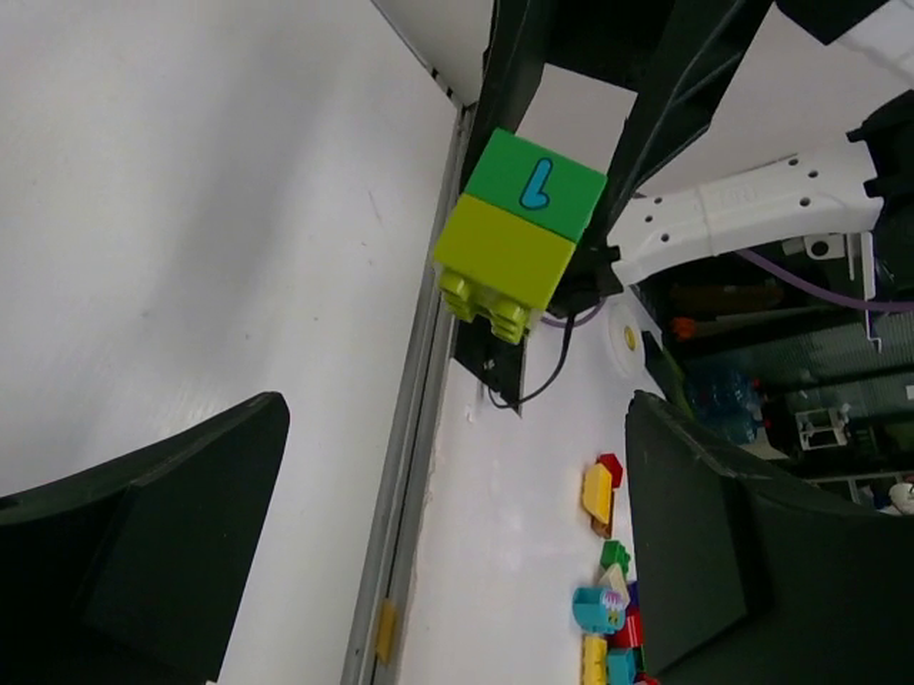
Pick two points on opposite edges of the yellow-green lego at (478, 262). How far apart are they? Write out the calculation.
Real size ≈ 3.2 cm
Opposite edges: (437, 242), (550, 297)
Apparent size = sqrt((550 - 437)^2 + (297 - 242)^2) = 126 px
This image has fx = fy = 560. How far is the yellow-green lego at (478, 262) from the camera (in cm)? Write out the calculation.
Depth = focal length * real size / apparent size = 560 * 3.2 / 126 = 14.2 cm
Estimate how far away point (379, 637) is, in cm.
37.6
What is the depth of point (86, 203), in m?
0.291
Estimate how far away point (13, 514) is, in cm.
7.2
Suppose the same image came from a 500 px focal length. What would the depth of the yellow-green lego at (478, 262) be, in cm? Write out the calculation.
Depth = focal length * real size / apparent size = 500 * 3.2 / 126 = 12.7 cm
